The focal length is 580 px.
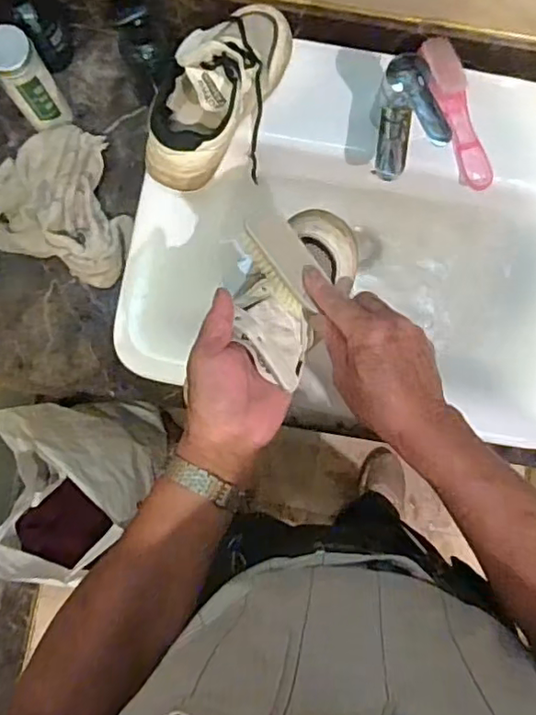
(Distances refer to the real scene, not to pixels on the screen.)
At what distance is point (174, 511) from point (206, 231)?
0.400m

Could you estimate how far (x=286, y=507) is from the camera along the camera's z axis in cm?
144.0

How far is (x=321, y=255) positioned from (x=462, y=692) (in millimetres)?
365

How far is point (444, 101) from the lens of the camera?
69.1cm

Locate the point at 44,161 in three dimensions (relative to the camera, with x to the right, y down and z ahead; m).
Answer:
(-0.294, -0.259, 0.777)

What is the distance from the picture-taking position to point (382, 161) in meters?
0.651

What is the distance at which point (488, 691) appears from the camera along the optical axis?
0.301 m

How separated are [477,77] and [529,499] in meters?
0.539

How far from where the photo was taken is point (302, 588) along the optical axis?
16.27 inches

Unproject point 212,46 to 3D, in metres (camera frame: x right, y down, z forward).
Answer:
(-0.058, -0.331, 0.622)

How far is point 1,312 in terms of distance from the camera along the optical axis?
79.4 cm

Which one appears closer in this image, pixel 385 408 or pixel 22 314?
pixel 385 408

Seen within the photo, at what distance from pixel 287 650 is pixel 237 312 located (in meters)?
0.270

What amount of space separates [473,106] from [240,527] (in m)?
0.873

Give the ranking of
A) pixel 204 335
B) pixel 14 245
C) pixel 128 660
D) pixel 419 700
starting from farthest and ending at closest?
pixel 14 245 > pixel 204 335 > pixel 128 660 > pixel 419 700

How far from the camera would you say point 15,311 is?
0.792 metres

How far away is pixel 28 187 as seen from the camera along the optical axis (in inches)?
30.35

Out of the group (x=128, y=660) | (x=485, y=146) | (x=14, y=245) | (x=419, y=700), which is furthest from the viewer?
(x=14, y=245)

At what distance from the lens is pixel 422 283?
751 mm

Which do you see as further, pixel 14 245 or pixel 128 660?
pixel 14 245

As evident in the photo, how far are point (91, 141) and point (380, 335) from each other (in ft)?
1.755

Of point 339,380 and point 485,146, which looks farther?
point 485,146

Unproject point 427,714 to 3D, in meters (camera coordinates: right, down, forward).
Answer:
(0.077, 0.172, 0.281)
